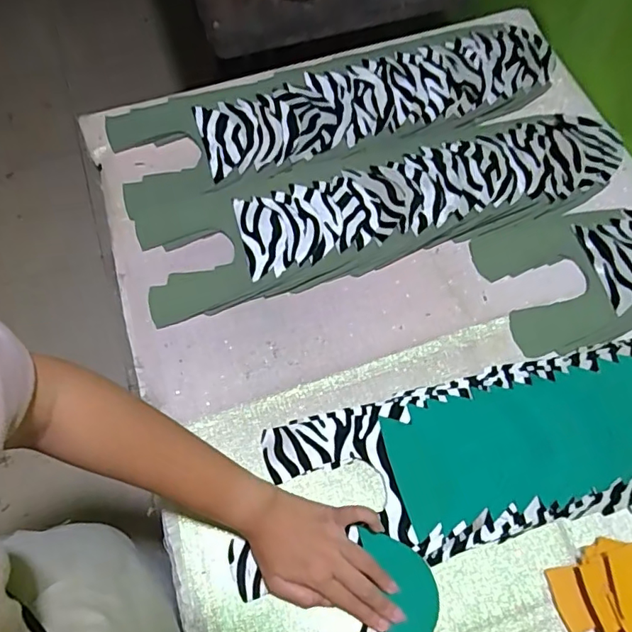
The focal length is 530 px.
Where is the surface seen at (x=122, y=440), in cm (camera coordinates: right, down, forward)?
(-12.9, 8.4, 34.6)

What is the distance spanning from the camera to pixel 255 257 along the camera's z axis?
59.4 cm

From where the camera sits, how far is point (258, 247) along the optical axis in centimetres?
60.1

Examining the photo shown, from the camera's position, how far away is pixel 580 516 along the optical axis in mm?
463

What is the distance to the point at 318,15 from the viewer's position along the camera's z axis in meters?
0.80

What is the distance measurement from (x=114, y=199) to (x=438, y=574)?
1.744ft

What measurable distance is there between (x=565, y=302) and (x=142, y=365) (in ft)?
1.46

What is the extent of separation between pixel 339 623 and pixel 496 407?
9.57 inches

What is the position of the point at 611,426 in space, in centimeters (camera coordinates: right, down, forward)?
(27.3, 10.4, 48.9)

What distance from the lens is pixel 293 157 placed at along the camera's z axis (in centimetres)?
66.3

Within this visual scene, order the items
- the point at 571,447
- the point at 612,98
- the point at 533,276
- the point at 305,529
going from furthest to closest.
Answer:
the point at 612,98
the point at 533,276
the point at 571,447
the point at 305,529

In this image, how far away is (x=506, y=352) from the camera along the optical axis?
1.790ft

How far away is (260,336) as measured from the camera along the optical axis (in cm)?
55.8

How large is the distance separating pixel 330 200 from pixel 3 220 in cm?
127.0

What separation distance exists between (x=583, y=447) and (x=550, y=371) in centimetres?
7.9

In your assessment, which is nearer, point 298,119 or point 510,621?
point 510,621

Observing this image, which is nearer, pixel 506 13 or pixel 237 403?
pixel 237 403

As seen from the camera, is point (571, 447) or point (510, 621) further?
point (571, 447)

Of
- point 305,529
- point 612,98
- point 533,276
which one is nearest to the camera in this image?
point 305,529

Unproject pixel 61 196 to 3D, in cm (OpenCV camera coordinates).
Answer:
(-71.7, -32.9, 153.2)

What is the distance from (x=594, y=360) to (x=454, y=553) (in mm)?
238

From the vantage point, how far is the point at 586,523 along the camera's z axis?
0.46m

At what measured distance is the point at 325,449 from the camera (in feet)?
1.63
